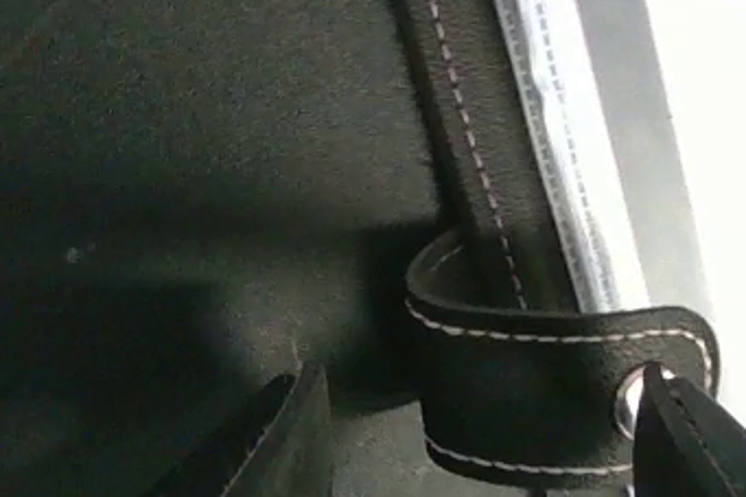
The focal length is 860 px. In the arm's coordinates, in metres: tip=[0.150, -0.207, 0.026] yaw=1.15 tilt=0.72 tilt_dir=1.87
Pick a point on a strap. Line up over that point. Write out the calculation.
Strap: pixel (523, 390)
Spot straight below the gripper: (484, 420)
Offset right in the image: about 0.004 m
Offset up in the image: about 0.003 m
Image right, in the arm's axes = (cos(yaw), sin(yaw)) = (cos(1.15), sin(1.15)) = (0.408, 0.913)
Image up, in the arm's axes = (-sin(yaw), cos(yaw)) = (-0.913, 0.408)
Move = offset right * image right + offset up * image up = 0.004 * (0.408, 0.913) + 0.003 * (-0.913, 0.408) = (-0.001, 0.005) m
Target = tip + move = (0.150, -0.207) + (-0.001, 0.005) = (0.149, -0.202) m
Length of the move = sqrt((-0.001)^2 + 0.005^2) = 0.005 m
Already lined up (within 0.02 m)? 0.005 < 0.02, so yes
